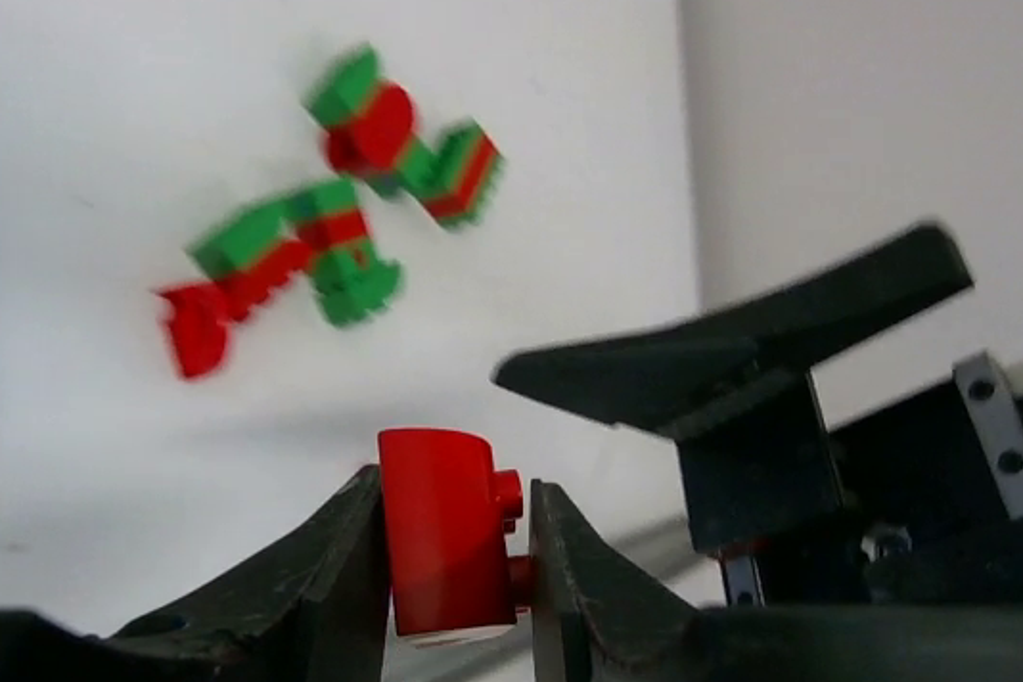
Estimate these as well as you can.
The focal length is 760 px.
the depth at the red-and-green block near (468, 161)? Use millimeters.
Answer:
around 519 mm
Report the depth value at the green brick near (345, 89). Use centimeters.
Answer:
around 44.0 cm
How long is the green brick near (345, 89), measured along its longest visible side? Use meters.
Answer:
around 0.054 m
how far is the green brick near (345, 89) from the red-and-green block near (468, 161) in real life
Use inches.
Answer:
around 4.2 in
